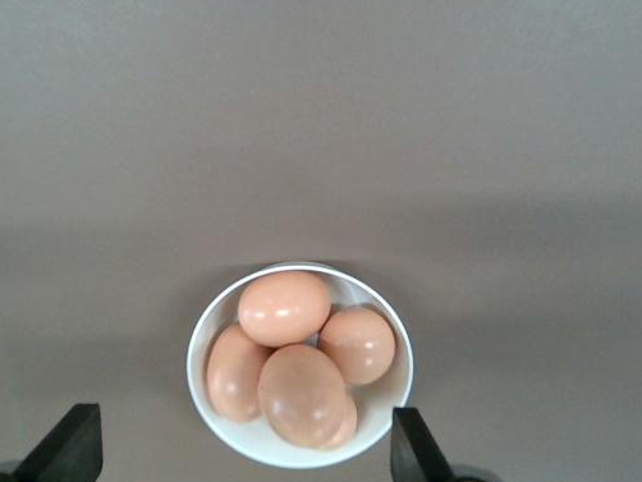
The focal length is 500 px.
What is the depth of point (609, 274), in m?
0.287
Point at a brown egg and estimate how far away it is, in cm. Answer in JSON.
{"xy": [301, 389], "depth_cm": 23.5}
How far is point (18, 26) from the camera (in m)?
0.265
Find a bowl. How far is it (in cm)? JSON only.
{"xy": [252, 439], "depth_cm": 27.4}
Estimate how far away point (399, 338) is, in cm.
26.8
